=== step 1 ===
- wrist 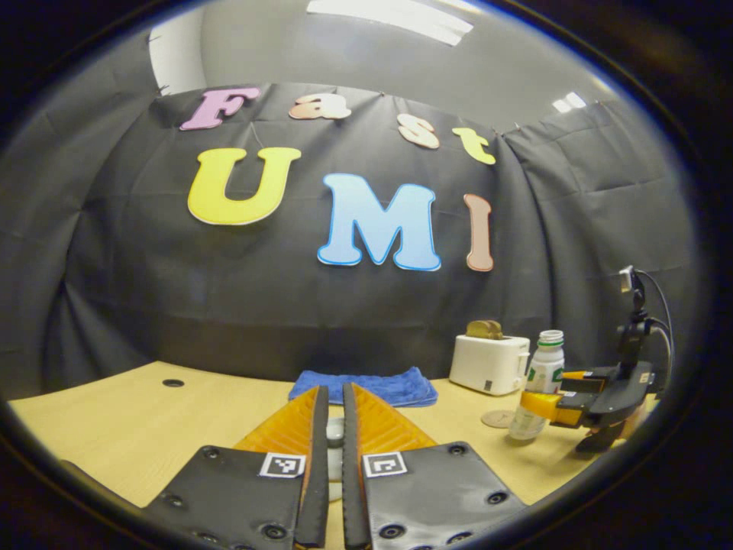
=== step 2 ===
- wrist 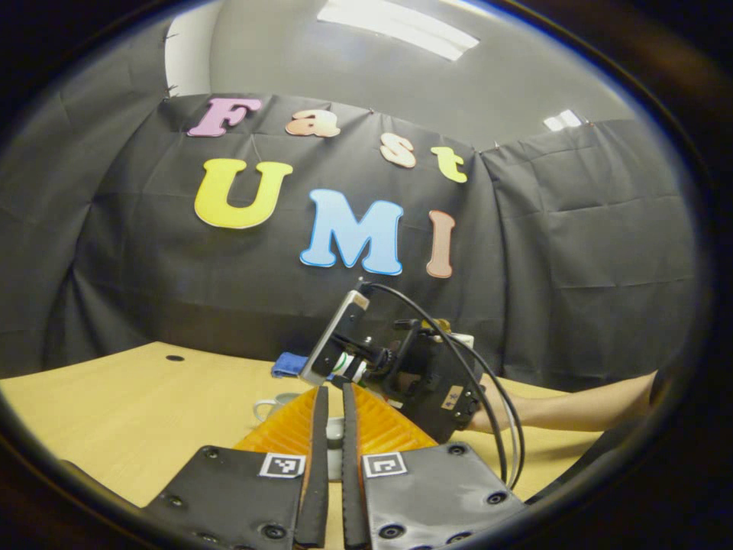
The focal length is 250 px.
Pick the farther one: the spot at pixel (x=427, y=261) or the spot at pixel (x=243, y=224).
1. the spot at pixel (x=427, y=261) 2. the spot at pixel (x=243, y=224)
1. the spot at pixel (x=427, y=261)
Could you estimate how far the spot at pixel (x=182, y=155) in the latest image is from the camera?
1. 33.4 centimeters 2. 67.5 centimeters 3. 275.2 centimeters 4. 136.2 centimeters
2. 67.5 centimeters
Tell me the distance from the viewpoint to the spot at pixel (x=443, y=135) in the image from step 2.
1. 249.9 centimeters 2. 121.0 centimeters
2. 121.0 centimeters
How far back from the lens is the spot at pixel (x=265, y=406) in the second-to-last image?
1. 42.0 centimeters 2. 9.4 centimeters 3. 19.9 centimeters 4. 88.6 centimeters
1. 42.0 centimeters
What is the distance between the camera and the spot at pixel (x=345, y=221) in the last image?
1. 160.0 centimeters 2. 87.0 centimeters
2. 87.0 centimeters
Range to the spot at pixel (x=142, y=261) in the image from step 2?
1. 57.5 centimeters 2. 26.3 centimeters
1. 57.5 centimeters
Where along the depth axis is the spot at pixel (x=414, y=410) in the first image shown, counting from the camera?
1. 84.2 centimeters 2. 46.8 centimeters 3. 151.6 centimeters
2. 46.8 centimeters
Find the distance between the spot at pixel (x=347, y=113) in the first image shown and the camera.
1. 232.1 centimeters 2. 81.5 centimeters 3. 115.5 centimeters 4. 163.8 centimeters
2. 81.5 centimeters
